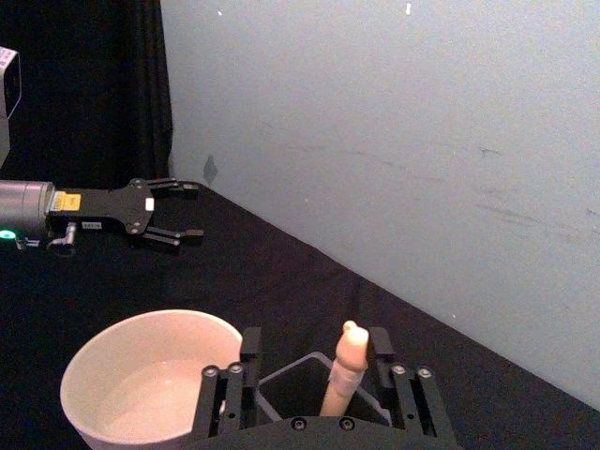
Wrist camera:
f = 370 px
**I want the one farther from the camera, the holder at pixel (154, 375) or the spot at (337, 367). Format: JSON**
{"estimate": "holder at pixel (154, 375)"}

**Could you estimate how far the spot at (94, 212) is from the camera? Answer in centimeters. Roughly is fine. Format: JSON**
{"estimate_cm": 37}

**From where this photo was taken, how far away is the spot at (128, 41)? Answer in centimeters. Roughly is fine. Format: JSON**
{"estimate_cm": 87}

